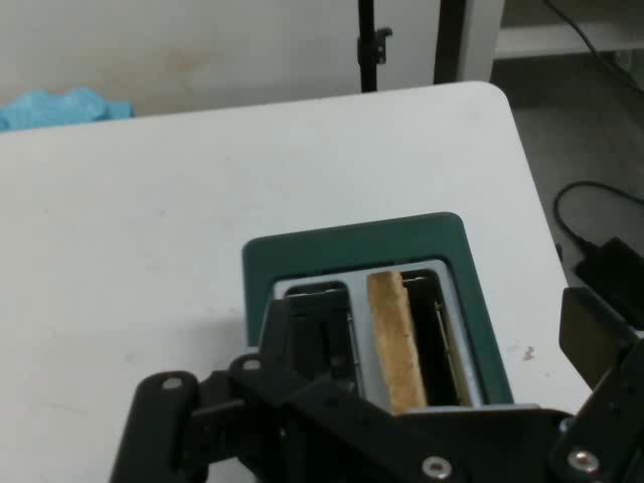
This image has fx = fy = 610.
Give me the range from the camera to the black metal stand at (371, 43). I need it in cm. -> The camera is 76.5 cm from the black metal stand at (371, 43).
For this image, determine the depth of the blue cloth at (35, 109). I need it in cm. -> Roughly 74.3 cm.
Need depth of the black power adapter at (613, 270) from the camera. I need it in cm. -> 108.8 cm.
